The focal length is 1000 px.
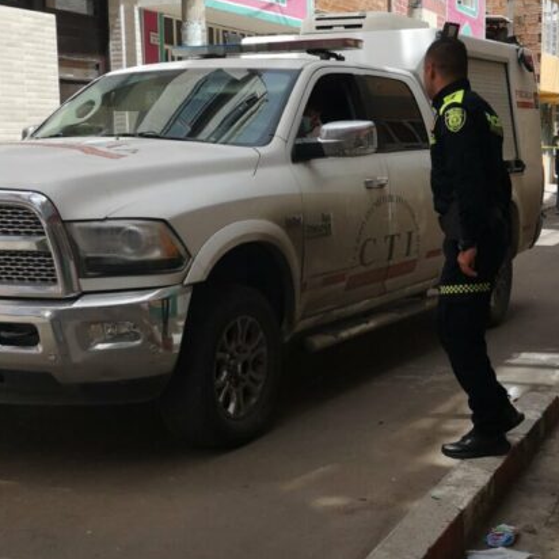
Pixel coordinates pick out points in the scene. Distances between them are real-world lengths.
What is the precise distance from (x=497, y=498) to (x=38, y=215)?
2393 millimetres

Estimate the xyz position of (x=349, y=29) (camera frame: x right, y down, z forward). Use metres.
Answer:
(0.66, -2.37, 9.48)

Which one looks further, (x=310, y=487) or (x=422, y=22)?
(x=422, y=22)

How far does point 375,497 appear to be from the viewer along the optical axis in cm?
469

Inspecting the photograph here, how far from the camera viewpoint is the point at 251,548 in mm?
4125

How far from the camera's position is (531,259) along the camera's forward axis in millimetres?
13967

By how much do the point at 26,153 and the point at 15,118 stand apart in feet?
20.4

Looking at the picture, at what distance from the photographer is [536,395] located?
18.3 ft

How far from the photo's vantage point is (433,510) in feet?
12.7

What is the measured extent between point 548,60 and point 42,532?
114 ft

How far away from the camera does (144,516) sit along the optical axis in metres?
4.45

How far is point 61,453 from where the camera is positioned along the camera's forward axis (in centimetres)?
531

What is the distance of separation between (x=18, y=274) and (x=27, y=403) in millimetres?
603

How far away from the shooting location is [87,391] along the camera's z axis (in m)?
4.69

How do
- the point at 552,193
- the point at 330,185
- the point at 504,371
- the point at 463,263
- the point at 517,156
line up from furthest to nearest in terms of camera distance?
the point at 552,193 → the point at 517,156 → the point at 504,371 → the point at 330,185 → the point at 463,263

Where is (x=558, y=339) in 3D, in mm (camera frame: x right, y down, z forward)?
(2338, 506, 8333)

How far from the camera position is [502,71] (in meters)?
9.12

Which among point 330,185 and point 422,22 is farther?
point 422,22

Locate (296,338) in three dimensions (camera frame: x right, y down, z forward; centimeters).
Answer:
(10, 36, 614)

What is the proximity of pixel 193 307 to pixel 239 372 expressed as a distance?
0.52 metres

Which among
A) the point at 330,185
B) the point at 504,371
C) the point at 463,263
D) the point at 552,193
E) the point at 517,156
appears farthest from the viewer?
the point at 552,193

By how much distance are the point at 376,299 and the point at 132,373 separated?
242 cm
